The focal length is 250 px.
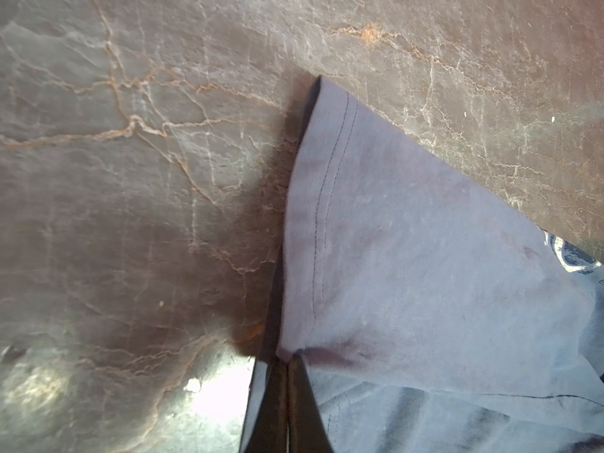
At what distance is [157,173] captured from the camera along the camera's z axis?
0.11 meters

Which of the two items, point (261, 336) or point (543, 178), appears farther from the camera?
point (543, 178)

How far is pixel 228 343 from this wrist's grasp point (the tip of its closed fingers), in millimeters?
39

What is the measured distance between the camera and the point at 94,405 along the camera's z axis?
9.5 cm

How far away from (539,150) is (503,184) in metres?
0.09

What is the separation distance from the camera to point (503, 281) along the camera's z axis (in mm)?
196

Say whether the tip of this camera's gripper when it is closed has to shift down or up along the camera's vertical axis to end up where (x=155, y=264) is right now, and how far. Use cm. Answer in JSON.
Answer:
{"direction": "up", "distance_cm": 3.5}

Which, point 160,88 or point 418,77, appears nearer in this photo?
point 160,88

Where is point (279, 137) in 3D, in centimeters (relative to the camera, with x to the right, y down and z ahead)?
(-1.2, -4.4, 13.6)

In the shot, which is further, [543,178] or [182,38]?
[543,178]

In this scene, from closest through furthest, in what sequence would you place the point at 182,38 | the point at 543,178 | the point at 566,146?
the point at 182,38 < the point at 543,178 < the point at 566,146

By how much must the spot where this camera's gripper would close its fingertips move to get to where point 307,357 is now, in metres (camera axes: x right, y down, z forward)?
(0.008, 0.008, 0.028)

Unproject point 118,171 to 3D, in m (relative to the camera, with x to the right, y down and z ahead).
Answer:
(-0.076, -0.021, 0.100)

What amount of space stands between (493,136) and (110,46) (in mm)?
290

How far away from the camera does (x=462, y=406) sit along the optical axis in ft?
0.55

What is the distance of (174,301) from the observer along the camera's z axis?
10.9cm

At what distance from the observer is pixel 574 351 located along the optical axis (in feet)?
0.82

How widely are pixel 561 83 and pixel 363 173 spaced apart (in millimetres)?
342

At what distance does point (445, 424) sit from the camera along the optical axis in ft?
0.54

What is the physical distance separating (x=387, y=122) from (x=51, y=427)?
0.21m

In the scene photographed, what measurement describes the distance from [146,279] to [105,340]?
0.084 feet

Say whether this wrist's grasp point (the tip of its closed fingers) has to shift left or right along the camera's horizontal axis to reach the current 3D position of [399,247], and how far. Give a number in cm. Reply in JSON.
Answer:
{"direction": "right", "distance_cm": 6.2}

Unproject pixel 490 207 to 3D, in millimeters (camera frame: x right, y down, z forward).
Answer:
(150, -15, 214)

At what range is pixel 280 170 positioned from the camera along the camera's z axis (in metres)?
0.14

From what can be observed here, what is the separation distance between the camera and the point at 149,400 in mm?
104

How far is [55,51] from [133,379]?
0.12 meters

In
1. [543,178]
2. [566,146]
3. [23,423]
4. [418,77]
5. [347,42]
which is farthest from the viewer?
[566,146]
